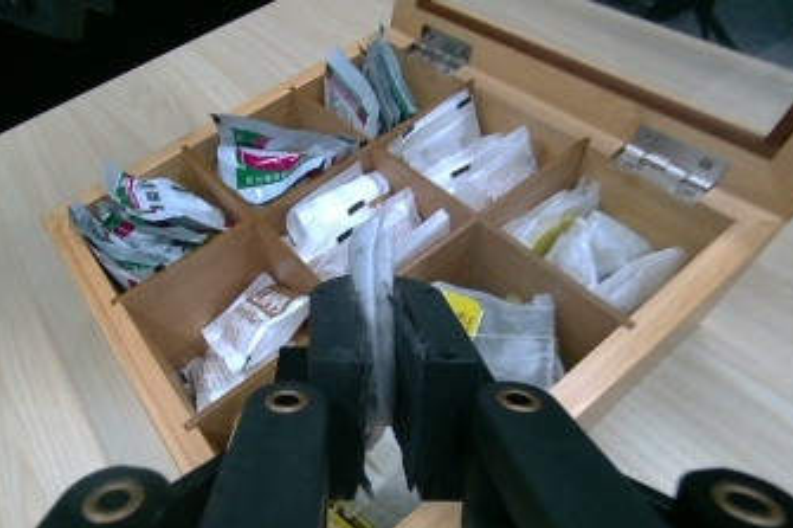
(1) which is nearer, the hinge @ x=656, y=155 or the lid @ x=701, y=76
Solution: the hinge
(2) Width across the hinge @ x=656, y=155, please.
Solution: about 0.020 meters
